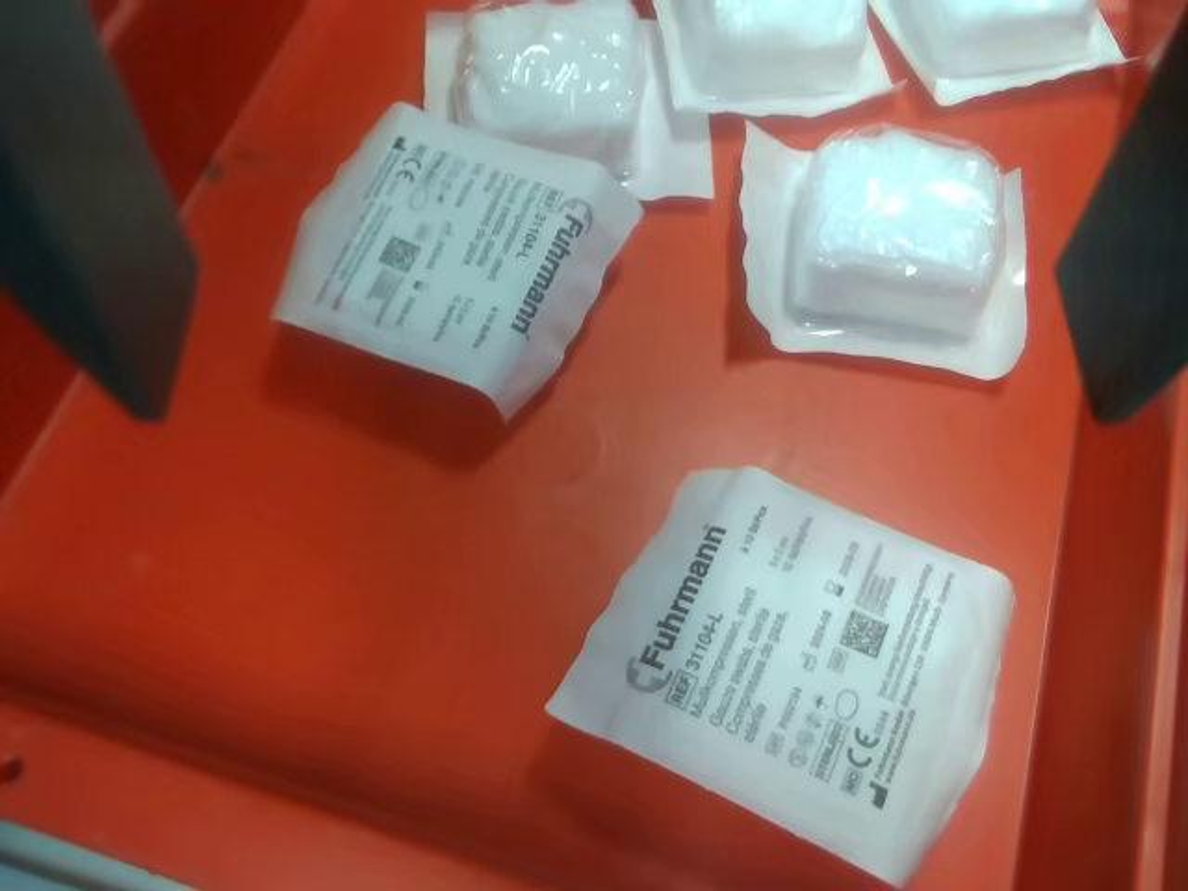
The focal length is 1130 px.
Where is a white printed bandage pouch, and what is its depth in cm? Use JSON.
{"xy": [799, 658], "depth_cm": 24.1}
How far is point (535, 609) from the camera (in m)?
0.274
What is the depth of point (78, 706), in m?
0.262
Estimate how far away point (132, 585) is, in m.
0.277
